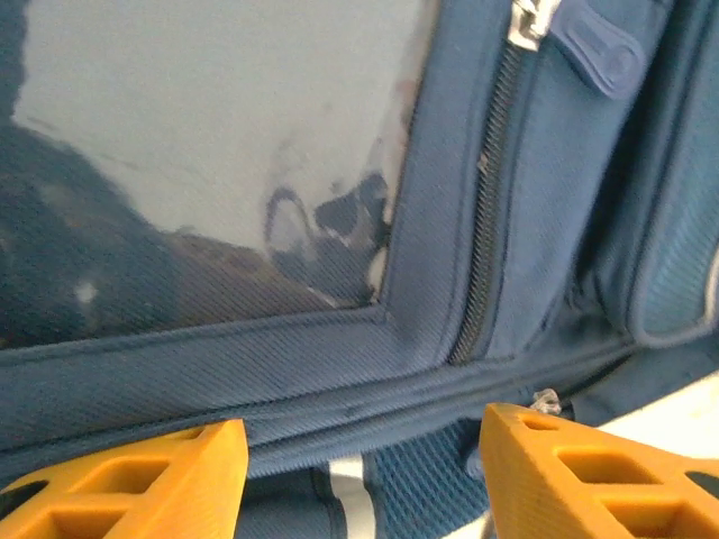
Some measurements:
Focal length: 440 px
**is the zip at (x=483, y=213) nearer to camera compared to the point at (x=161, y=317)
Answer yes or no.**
No

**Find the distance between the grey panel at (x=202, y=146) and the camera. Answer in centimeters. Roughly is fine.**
8

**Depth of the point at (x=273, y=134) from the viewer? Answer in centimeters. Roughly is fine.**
8

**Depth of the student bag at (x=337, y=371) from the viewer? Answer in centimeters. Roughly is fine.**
10

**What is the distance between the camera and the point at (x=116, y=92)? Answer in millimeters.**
71

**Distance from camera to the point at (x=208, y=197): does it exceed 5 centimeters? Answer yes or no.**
Yes

